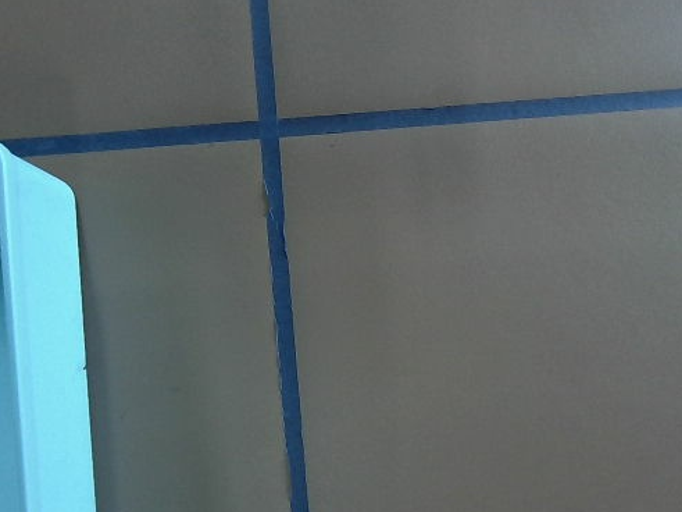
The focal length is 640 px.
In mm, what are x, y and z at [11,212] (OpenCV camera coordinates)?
(-129, -17, 250)

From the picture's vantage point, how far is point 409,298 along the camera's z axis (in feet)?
1.187

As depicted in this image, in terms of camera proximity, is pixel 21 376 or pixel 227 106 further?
pixel 227 106

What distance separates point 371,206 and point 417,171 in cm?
3.2

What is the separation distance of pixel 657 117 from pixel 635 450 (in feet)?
0.625

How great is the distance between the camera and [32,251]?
0.272 m

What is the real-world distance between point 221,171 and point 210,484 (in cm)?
17.5

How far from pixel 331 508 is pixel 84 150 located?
241 millimetres

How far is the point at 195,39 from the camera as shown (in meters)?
0.352

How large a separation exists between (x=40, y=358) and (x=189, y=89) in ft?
0.534

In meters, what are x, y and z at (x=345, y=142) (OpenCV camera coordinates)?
(0.002, -0.063, 0.358)

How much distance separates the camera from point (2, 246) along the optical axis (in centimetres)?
24.6

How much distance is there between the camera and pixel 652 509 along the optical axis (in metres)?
0.372

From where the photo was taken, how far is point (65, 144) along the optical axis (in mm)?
349

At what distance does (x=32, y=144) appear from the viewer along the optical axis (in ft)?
1.143

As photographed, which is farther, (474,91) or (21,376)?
(474,91)

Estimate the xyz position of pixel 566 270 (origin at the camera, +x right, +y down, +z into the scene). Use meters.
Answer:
(0.128, 0.008, 0.366)

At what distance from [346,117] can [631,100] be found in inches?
6.38

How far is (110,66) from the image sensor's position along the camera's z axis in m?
0.350

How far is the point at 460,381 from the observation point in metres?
0.364
